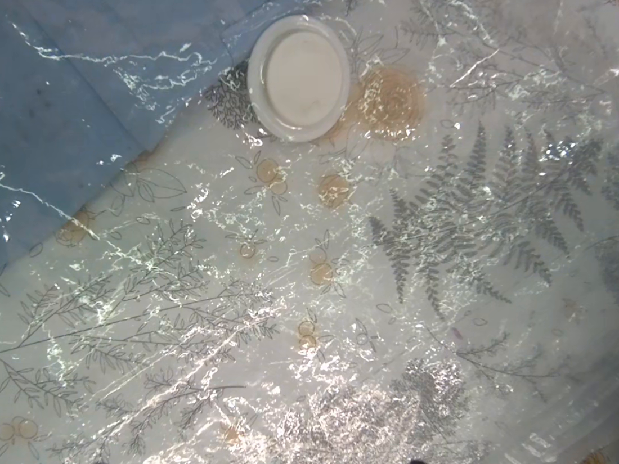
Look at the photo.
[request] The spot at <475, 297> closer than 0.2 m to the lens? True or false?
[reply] false
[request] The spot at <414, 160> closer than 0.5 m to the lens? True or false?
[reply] true
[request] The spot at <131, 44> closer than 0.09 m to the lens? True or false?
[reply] false
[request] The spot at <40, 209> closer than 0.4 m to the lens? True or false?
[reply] true
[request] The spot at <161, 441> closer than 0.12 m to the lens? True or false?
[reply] false
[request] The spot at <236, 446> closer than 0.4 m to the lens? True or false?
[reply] true
